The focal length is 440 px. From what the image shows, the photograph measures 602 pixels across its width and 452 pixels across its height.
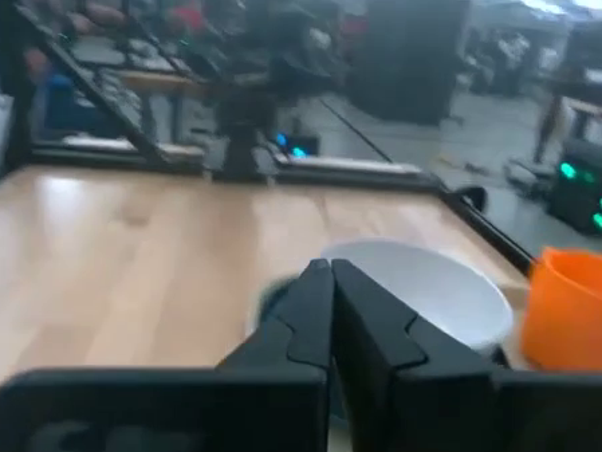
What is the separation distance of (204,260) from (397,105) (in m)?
4.190

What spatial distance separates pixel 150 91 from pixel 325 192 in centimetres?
129.1

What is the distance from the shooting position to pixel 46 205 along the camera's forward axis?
1.831 feet

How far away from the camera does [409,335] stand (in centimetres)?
7.1

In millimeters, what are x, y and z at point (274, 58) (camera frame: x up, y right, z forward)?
(226, -37, 581)

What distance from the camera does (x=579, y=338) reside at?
0.353 m

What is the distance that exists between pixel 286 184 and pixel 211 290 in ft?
1.163

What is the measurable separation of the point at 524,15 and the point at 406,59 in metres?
1.103

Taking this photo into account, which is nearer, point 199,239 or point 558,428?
point 558,428

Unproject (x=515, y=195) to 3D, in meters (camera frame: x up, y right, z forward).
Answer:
(0.252, 1.740, 3.583)

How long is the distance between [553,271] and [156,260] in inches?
14.99

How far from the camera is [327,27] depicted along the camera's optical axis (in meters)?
0.581

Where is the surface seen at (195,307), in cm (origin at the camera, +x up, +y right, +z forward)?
(-7.6, -9.9, 40.2)

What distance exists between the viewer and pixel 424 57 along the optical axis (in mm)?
4165

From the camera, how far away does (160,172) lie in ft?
2.366

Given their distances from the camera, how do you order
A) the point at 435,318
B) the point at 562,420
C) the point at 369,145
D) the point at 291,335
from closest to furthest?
1. the point at 562,420
2. the point at 291,335
3. the point at 435,318
4. the point at 369,145

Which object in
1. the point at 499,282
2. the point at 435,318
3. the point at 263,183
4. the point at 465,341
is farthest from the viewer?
the point at 263,183

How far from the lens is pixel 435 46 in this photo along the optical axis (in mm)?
4126

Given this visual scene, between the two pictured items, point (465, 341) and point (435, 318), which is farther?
point (435, 318)

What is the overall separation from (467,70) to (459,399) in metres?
4.660

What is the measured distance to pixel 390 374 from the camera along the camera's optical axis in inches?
2.52

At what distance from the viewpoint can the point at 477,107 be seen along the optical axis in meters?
4.260

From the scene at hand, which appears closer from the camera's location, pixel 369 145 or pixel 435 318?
pixel 435 318
